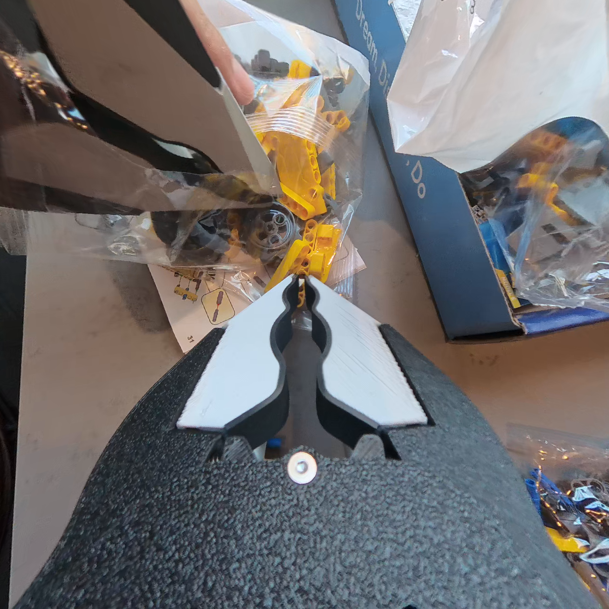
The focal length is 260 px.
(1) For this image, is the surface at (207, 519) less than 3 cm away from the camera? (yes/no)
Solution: No.
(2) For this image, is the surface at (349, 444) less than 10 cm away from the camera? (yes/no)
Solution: Yes.
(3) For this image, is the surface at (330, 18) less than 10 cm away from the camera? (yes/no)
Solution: No.
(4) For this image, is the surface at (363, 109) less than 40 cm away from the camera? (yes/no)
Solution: Yes.
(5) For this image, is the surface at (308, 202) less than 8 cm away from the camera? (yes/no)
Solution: No.
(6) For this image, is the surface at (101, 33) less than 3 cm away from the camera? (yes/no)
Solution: No.
